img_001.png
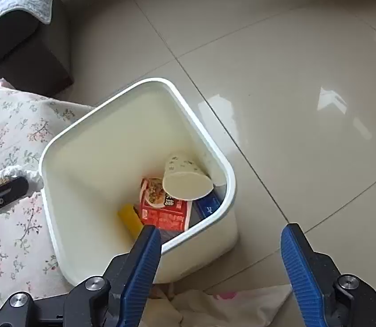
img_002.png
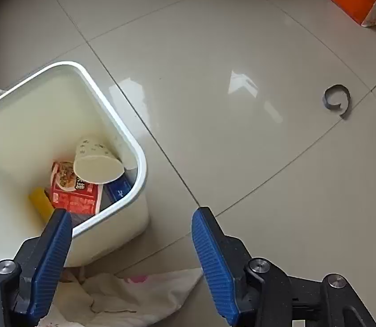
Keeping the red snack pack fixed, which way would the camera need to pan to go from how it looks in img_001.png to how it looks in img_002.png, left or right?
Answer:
Right
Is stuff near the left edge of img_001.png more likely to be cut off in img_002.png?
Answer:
Yes
